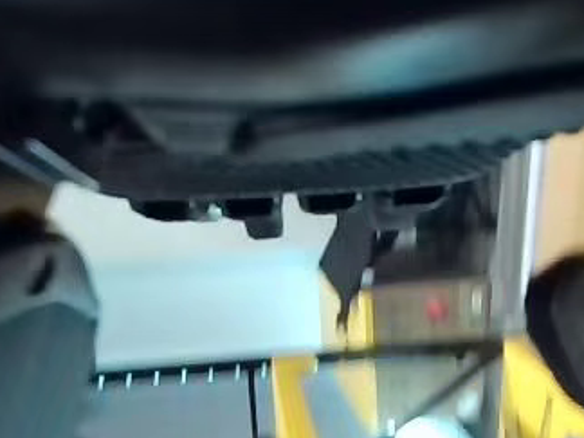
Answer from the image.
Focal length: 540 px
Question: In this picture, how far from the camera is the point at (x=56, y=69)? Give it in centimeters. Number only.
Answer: 5.4

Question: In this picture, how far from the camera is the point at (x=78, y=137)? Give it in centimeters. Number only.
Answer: 6.0

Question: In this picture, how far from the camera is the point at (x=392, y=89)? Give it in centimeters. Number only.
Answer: 6.2

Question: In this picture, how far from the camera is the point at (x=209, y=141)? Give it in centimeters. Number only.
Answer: 6.4

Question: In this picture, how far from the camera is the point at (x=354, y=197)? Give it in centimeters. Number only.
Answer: 10.0

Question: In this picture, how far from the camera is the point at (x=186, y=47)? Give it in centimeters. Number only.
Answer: 5.5

